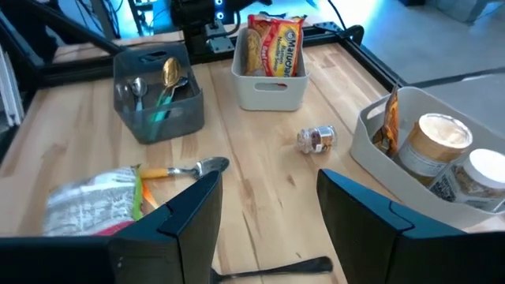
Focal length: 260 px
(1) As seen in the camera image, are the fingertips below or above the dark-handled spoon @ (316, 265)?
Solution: Above
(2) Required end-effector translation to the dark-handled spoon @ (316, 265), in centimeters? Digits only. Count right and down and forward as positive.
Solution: (+6.8, +19.4, +14.0)
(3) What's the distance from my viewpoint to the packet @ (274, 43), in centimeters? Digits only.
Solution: 49.4
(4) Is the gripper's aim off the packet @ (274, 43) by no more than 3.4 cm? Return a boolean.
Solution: False
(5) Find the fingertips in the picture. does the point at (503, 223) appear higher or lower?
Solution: Lower
